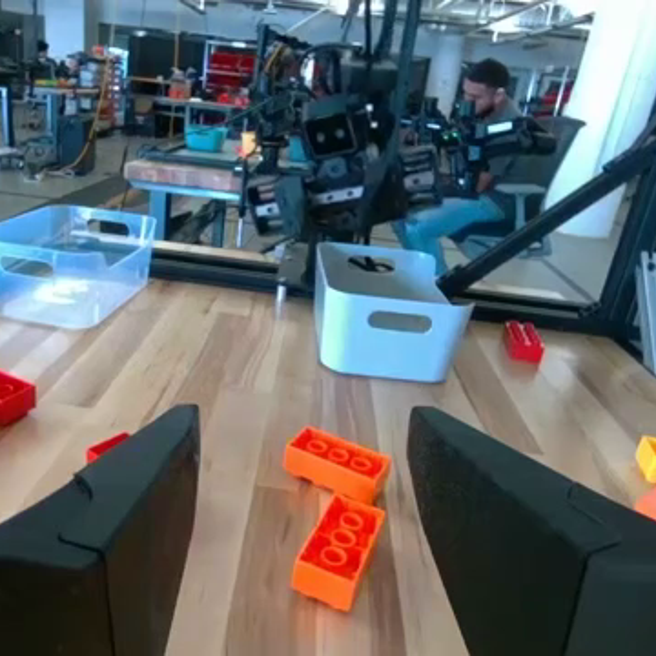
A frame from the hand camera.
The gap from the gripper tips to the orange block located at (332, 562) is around twenty-three centimetres.
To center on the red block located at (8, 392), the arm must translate left.
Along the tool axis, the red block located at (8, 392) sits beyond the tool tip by twenty-nine centimetres.
